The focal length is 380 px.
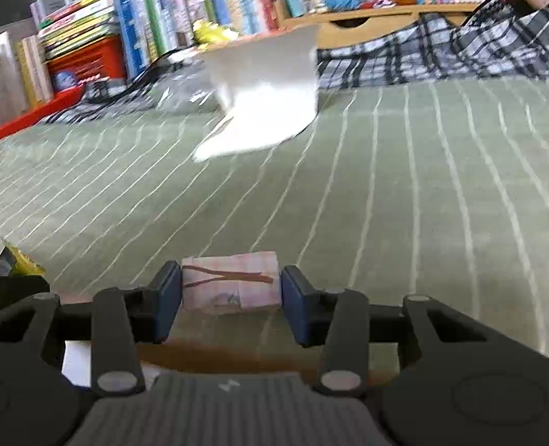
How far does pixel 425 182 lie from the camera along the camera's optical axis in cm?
24.6

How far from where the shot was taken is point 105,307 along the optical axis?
0.264 ft

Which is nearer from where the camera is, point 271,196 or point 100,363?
point 100,363

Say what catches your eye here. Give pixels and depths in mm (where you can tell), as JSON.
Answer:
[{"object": "small pink folded packet", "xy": [229, 281], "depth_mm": 133}, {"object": "black plaid blanket", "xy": [467, 57]}, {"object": "red basket", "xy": [81, 62], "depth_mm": 750}]

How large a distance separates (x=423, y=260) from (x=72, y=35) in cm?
87.8

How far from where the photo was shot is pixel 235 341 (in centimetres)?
16.7

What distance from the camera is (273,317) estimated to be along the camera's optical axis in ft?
0.572

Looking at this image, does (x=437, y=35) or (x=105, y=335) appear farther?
(x=437, y=35)

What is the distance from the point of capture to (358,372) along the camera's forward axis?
64 mm

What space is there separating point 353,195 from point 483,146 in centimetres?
12.3

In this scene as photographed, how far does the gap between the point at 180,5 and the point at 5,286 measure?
721mm

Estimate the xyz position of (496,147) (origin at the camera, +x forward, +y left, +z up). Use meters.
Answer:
(0.266, -0.180, 0.054)

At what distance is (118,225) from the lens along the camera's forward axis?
0.898 ft

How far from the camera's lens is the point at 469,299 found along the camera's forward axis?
6.26 inches

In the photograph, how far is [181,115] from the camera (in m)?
0.435

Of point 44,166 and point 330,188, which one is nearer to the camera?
point 330,188

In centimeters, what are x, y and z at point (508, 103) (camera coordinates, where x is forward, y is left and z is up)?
(30.7, -23.0, 10.6)

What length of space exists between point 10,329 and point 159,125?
39.0 cm
